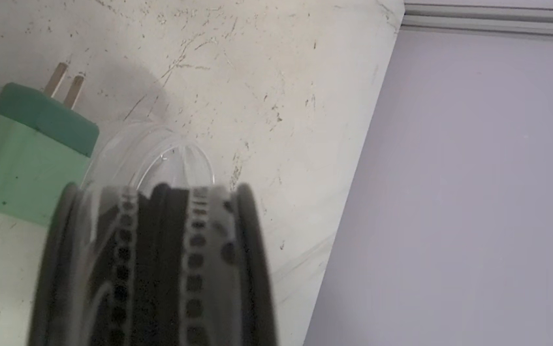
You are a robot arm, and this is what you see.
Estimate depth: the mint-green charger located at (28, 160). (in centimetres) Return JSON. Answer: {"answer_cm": 15.1}
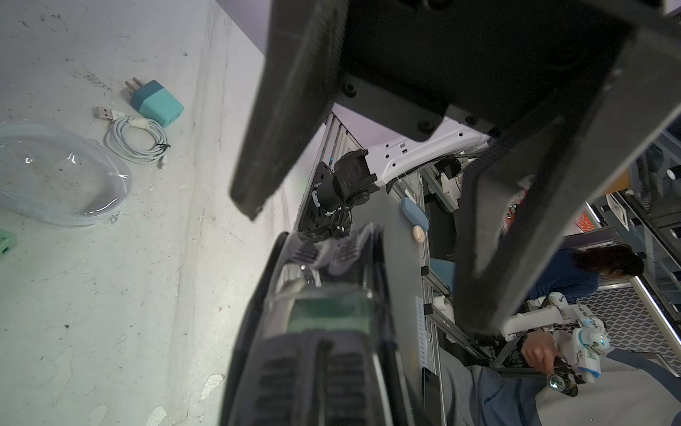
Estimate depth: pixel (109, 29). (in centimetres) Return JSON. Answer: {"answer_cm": 33.1}
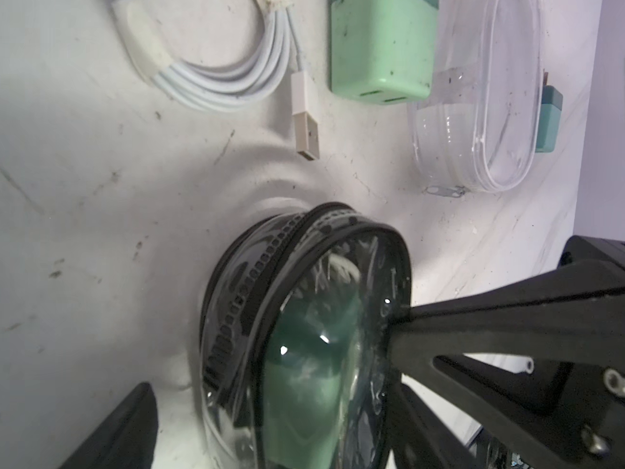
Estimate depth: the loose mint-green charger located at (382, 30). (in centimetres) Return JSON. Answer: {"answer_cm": 11.3}
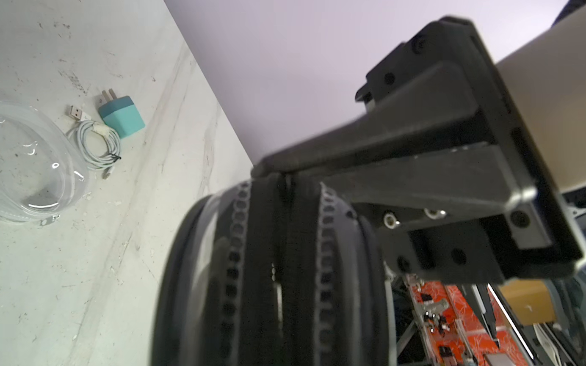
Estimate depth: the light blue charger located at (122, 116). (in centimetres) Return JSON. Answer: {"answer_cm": 34.7}
